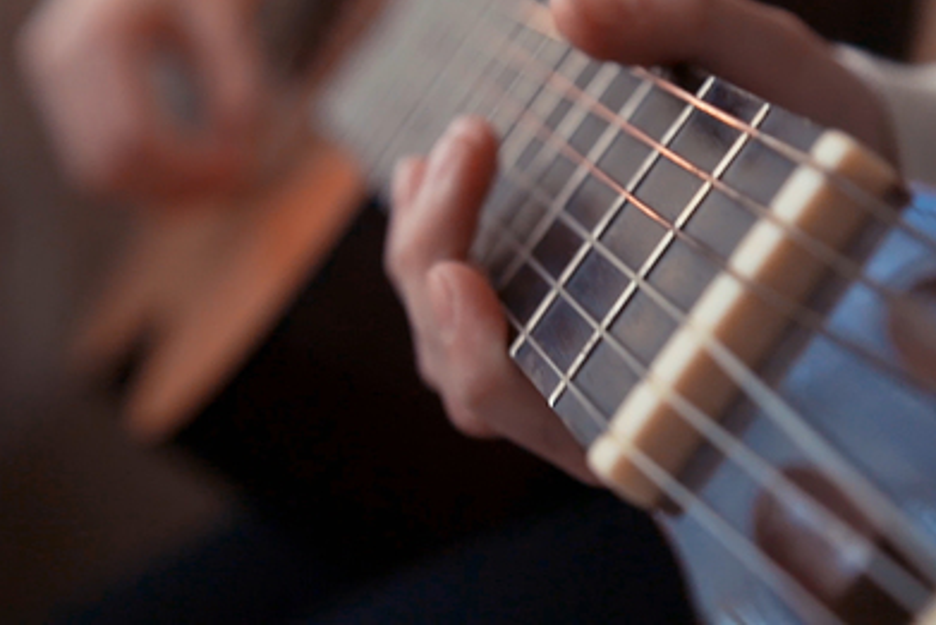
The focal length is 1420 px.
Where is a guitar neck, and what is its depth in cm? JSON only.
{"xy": [570, 173], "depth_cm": 26.3}
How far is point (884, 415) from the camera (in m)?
0.186
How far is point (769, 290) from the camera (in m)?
0.202
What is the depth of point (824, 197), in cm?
20.1
